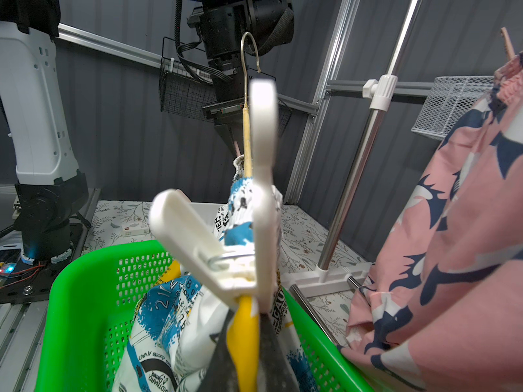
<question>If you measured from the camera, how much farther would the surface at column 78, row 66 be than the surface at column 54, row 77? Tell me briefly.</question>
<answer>23.9 centimetres.</answer>
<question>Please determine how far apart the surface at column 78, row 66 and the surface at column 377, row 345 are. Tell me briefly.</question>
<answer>About 81.6 centimetres.</answer>
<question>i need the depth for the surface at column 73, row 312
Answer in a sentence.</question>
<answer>I'd say 23.4 centimetres.</answer>
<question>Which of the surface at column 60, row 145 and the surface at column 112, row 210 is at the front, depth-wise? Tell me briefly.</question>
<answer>Going with the surface at column 60, row 145.</answer>
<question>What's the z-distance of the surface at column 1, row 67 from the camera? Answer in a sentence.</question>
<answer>The camera is 24.8 centimetres from the surface at column 1, row 67.</answer>
